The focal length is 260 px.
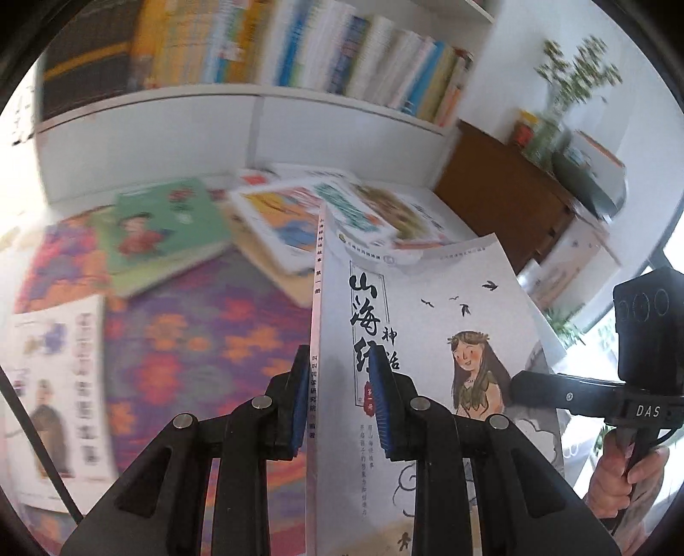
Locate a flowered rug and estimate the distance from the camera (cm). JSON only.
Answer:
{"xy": [205, 342], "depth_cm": 21.5}

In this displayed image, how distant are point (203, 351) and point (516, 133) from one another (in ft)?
3.12

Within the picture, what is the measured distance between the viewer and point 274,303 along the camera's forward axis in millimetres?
268

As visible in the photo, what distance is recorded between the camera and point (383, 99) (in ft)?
1.60

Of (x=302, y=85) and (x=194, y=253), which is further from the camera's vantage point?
(x=302, y=85)

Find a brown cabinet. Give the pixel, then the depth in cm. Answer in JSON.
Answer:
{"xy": [505, 205], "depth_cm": 50.0}

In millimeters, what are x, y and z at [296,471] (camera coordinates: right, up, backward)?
(-33, -141, -161)

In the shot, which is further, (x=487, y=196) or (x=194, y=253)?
(x=487, y=196)

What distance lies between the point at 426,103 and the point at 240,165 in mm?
471

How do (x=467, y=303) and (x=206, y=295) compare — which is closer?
(x=467, y=303)

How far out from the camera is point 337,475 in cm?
9.0

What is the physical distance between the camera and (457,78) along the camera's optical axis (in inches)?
18.25

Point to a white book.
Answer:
[56,377]

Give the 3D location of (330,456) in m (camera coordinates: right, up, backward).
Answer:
(-0.004, -0.072, -0.094)

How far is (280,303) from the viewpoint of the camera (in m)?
0.27

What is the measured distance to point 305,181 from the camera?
0.41m

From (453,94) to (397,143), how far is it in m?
0.23

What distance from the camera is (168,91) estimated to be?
28.2cm

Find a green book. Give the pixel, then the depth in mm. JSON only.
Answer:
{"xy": [167, 231], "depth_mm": 278}

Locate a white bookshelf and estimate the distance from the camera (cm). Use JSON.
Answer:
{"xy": [258, 91], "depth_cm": 35.9}

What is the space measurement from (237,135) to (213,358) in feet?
1.33

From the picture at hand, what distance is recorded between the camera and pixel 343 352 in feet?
0.41
